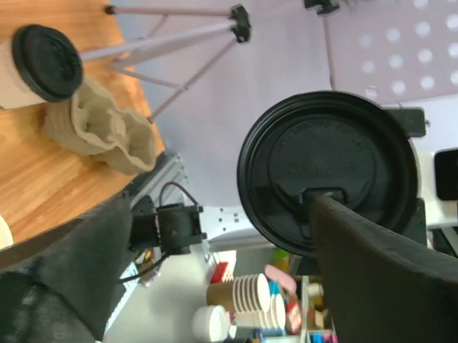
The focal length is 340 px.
To pan the camera from the black lid near (325, 144) toward the cup near (26, 74), which way should it not turn, right or left? -> Right.
To bring the black lid near (325, 144) toward the cup near (26, 74), should the gripper drag it rightward in the image? -> No.
If pixel rows were numbered from the bottom of the photo upward, which of the black lid near (325, 144) or the cup near (26, 74) would sit on a lower-numbered row? -> The black lid.
